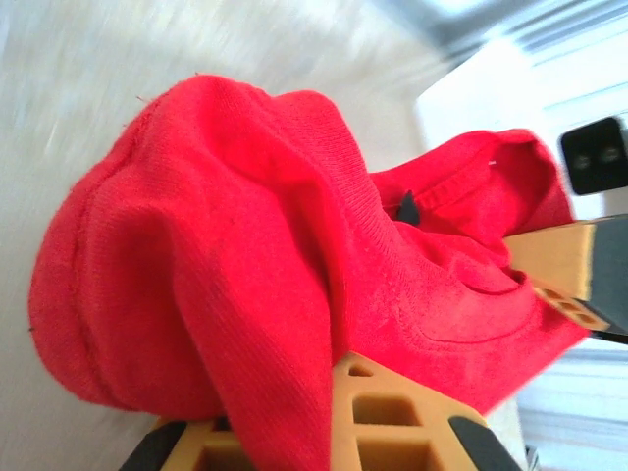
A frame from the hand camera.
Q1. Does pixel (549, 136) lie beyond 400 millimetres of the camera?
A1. Yes.

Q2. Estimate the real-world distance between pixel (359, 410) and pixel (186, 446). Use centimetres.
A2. 3.2 centimetres

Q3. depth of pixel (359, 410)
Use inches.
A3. Close to 2.8 inches.

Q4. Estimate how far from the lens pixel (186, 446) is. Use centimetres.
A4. Close to 5.7 centimetres.

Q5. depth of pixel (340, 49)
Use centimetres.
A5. Close to 35.7 centimetres.

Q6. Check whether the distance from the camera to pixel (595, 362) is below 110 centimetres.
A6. Yes.

